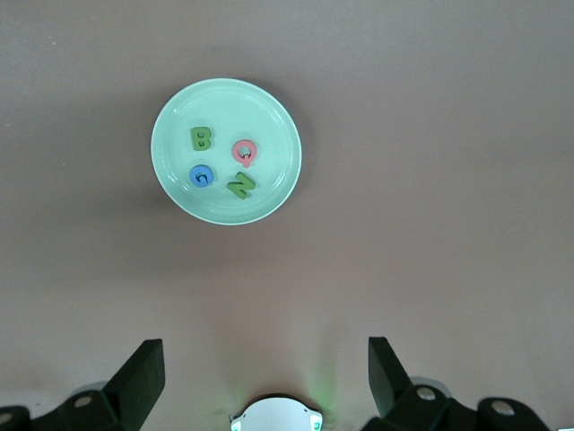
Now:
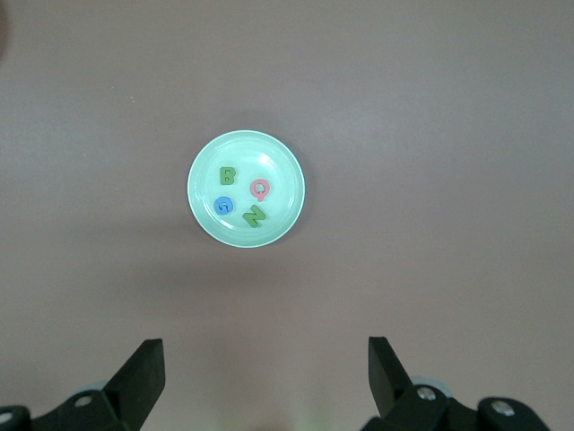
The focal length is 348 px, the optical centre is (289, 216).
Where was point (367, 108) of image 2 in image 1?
[380, 32]
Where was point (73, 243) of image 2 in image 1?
[26, 232]
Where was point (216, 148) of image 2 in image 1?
[181, 104]
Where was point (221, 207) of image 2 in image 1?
[198, 178]
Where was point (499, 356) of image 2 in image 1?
[514, 307]
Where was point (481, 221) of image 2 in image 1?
[514, 171]
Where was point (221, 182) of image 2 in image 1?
[195, 148]
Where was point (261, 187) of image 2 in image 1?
[246, 149]
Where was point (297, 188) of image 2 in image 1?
[291, 149]
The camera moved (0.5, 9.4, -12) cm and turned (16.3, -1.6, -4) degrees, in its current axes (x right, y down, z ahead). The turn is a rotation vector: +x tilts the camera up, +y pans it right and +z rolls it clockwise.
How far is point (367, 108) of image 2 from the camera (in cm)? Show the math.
Same point in image 1: (380, 32)
Lens distortion: small
With the camera's turn undone = (380, 32) rotated by (-16.3, 1.6, 4) degrees = (389, 150)
Parallax in y = 150 - 108 = 42 px
Pixels from centre = 150 - 216 = -66 px
Depth = (focal length · move down - pixels from centre · move ahead) / parallax = (348 · 9.4 - (-66) · (-12)) / 42 = (3271.2 - 792) / 42 = 2479.2 / 42 = 59.0 cm
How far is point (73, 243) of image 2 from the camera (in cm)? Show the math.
Same point in image 1: (26, 232)
Lens distortion: small
With the camera's turn undone = (26, 232) rotated by (-16.3, 1.6, 4) degrees = (25, 315)
Parallax in y = 315 - 243 = 72 px
Pixels from centre = 315 - 216 = 99 px
Depth = (focal length · move down - pixels from centre · move ahead) / parallax = (348 · 9.4 - 99 · (-12)) / 72 = (3271.2 - (-1188)) / 72 = 4459.2 / 72 = 61.9 cm
